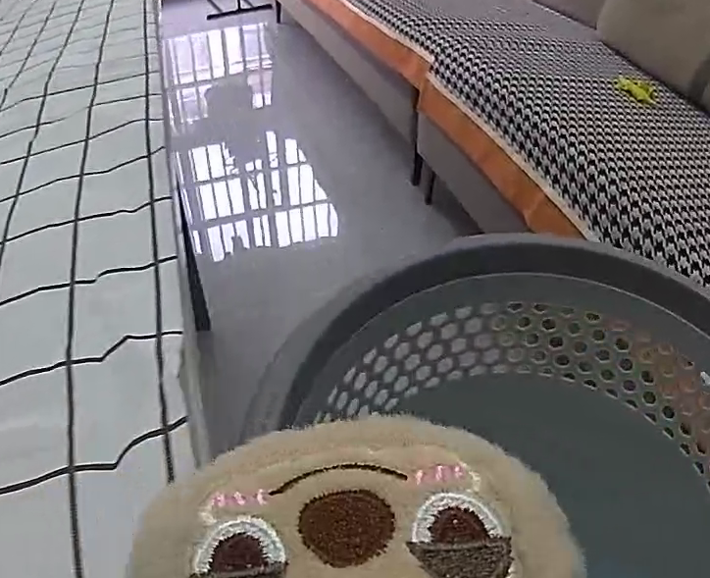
How far back from pixel 75,249 is pixel 42,188 along the optical axis in m? Tell me briefly. Looks like 0.04 m.
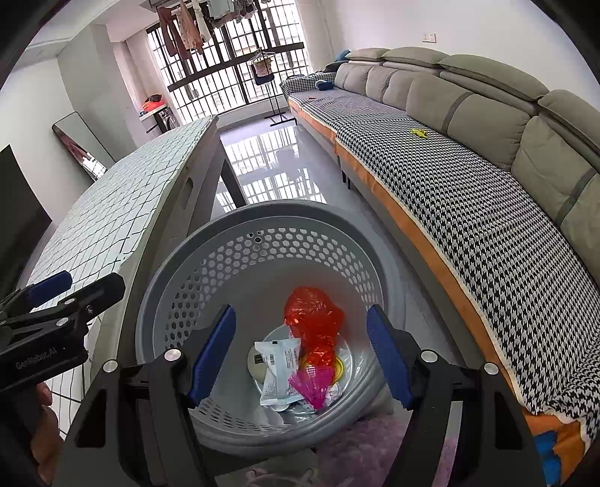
How far back from pixel 262,203 is pixel 346,374 along the optical axis in m? Tell me briefly. Looks like 0.06 m.
